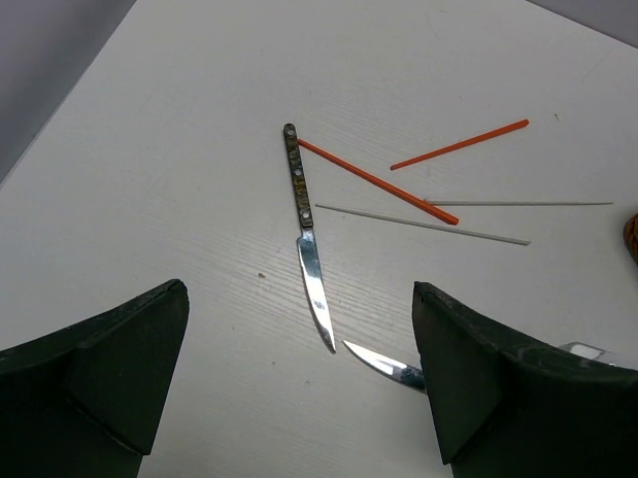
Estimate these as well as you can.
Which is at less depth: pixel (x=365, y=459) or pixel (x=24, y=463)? pixel (x=24, y=463)
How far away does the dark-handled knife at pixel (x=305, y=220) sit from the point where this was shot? 15.6 inches
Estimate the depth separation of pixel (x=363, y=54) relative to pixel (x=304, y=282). 3.8 inches
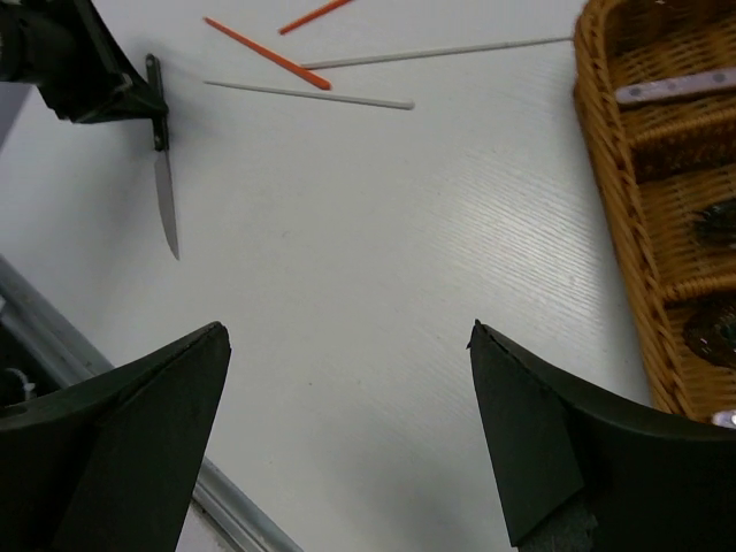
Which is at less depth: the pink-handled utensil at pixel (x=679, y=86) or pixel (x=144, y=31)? the pink-handled utensil at pixel (x=679, y=86)
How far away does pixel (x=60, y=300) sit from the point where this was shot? 19.5 inches
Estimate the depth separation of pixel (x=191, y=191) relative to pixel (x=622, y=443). 15.1 inches
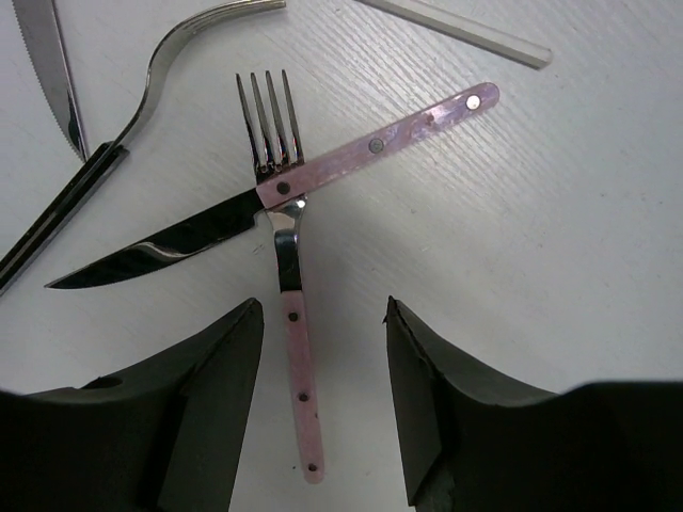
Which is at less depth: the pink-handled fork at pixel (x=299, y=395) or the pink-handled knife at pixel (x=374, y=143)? the pink-handled knife
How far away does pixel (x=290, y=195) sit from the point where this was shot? 7.7 inches
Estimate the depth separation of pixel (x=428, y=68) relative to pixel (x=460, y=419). 4.9 inches
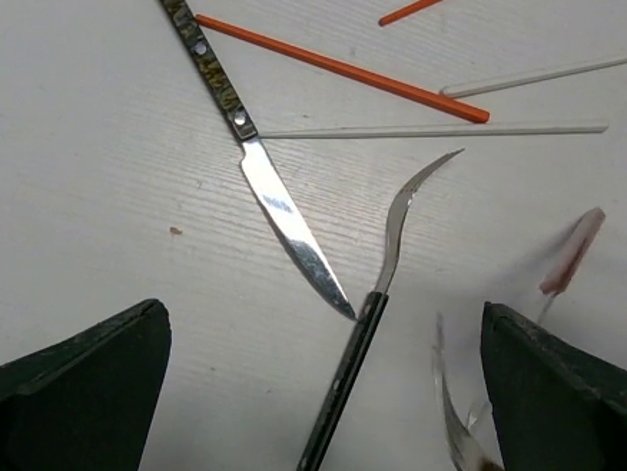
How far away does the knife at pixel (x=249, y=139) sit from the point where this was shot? 12.9 inches
